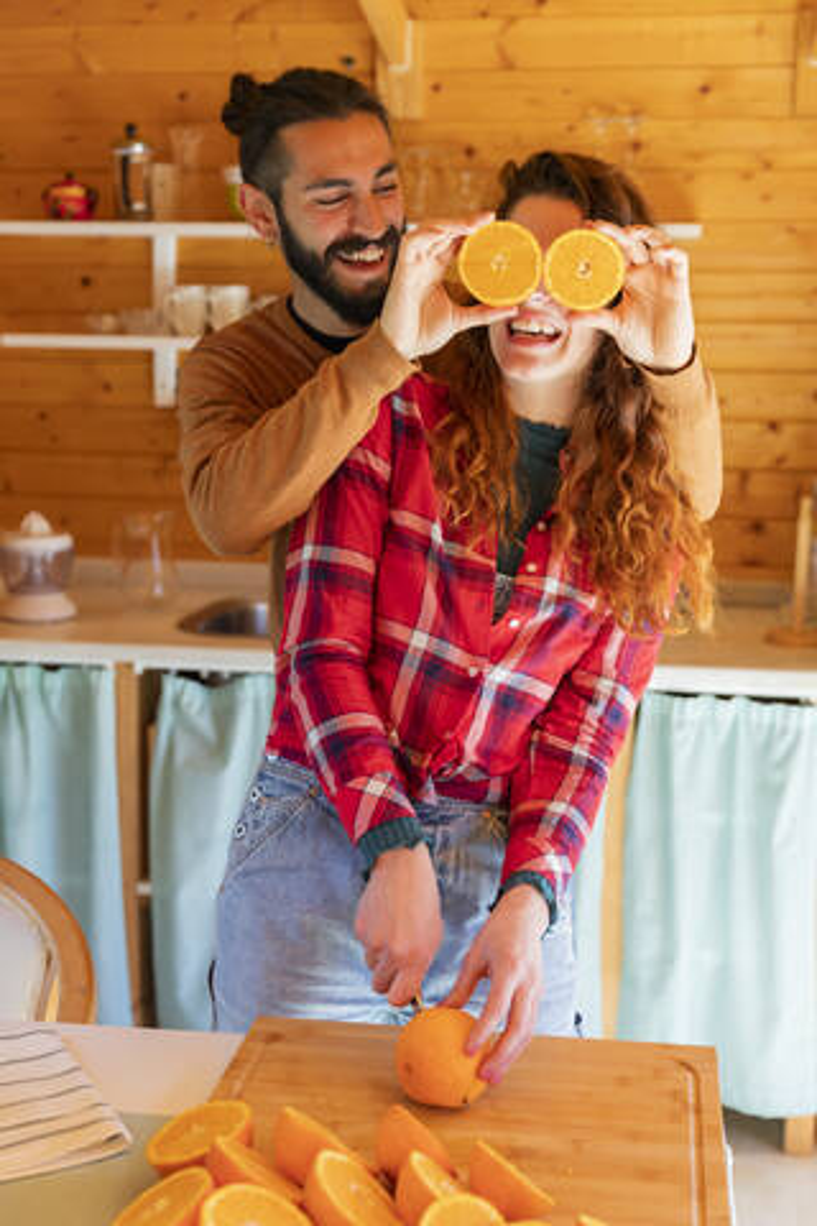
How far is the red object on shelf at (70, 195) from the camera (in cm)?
309.0
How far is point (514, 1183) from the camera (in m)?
0.88
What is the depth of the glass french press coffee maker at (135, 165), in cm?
307.2
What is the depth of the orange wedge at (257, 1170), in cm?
86.6
